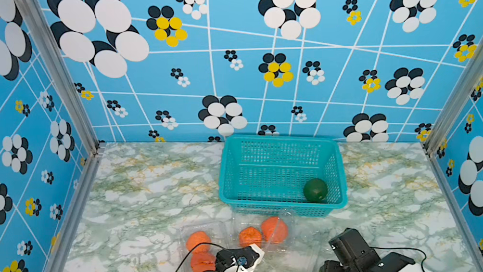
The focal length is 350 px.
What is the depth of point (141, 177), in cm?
114.5
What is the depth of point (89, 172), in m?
1.212
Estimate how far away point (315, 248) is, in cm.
97.2
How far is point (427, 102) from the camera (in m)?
1.128
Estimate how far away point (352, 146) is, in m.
1.225
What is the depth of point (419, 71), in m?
1.045
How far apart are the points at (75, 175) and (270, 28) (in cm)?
77.3
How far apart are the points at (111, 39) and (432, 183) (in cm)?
105.4
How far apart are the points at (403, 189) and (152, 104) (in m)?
0.841
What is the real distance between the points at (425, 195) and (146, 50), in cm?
94.0
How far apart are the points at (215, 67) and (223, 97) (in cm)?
11.6
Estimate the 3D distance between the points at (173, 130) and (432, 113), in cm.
86.5
